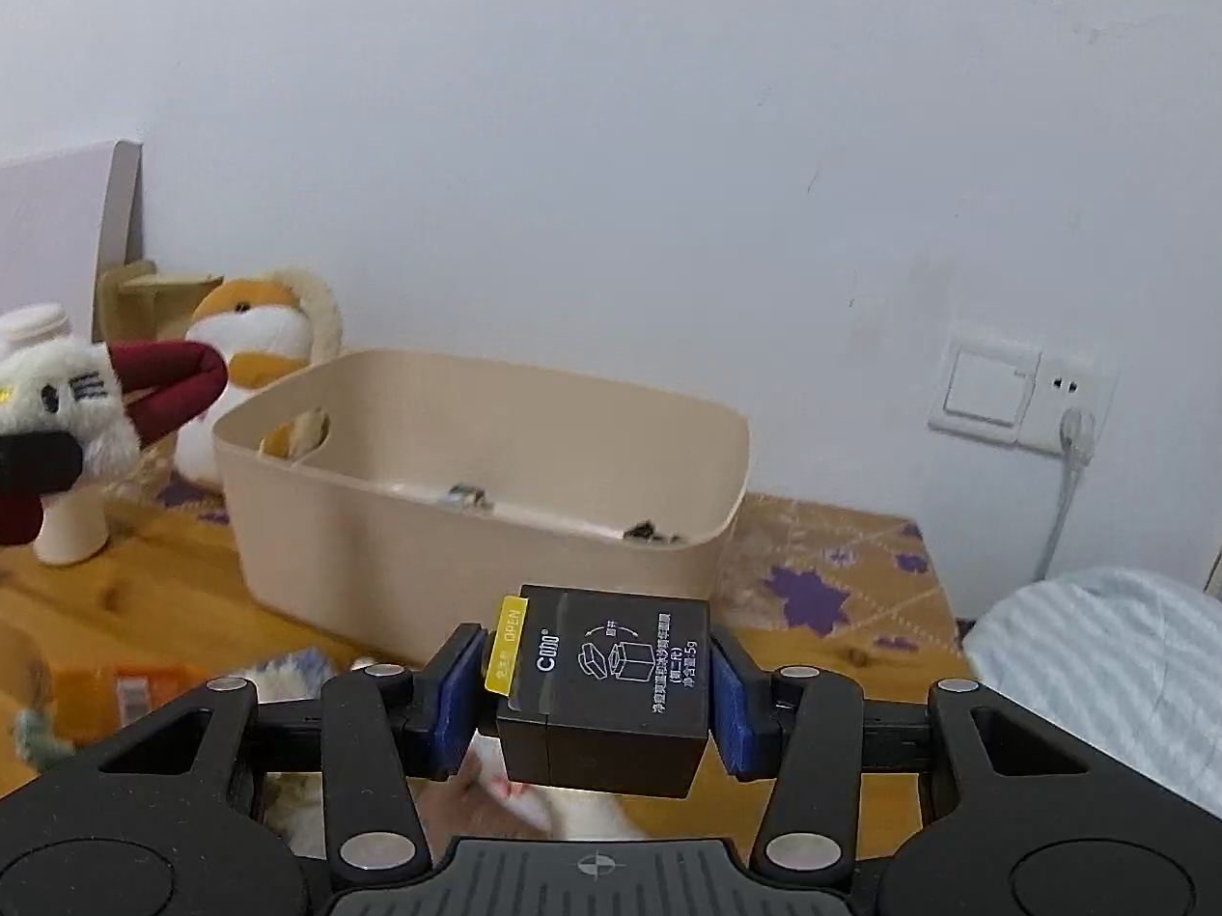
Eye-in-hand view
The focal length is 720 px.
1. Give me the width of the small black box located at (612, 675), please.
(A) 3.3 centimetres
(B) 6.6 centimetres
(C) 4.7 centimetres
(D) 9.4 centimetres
(A) 3.3 centimetres
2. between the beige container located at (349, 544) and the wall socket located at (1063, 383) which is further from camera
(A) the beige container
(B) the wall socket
(B) the wall socket
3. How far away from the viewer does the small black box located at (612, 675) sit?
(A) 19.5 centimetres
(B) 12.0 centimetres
(B) 12.0 centimetres
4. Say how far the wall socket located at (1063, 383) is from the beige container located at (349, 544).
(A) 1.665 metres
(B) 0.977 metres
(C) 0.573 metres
(C) 0.573 metres
